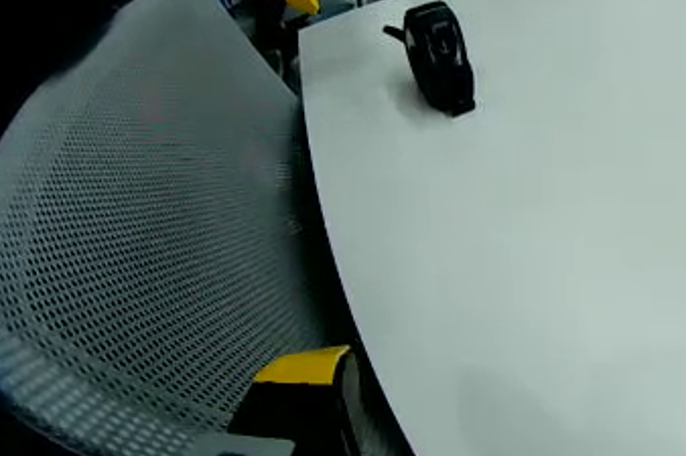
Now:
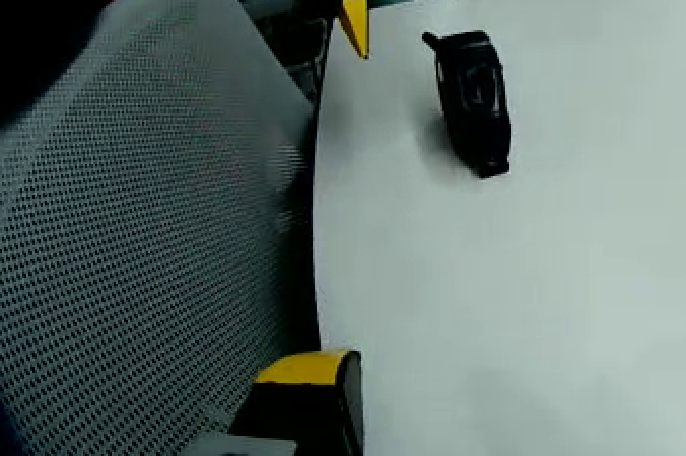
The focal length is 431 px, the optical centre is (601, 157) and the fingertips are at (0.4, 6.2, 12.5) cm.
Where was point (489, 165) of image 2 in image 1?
[459, 103]
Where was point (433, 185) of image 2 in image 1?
[412, 128]
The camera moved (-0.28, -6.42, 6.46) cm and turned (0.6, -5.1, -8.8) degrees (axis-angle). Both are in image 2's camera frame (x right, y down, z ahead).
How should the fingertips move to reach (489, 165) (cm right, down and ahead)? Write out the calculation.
Match in image 1: (459, 103)
Lens distortion: small
Corrected for the turn = (459, 103) rotated by (-0.6, 5.1, 8.8) degrees = (510, 91)
Disparity in y = 91 - 165 = -74 px
Pixels from centre = 91 - 157 = -66 px
Depth = (focal length * move down - pixels from centre * move ahead) / disparity = (431 * (-6.42) - (-66) * 6.46) / (-74) = (-2767.02 - (-426.36)) / (-74) = -2340.66 / (-74) = 31.6 cm
Right of the camera: about -8.4 cm
Down from the camera: about 0.6 cm
Offset = (right, down, depth) - fingertips = (-8.4, 0.6, 31.6) - (0.4, 6.2, 12.5) = (-8.8, -5.6, 19.1) cm
If I closed now, would that point be between the fingertips? no
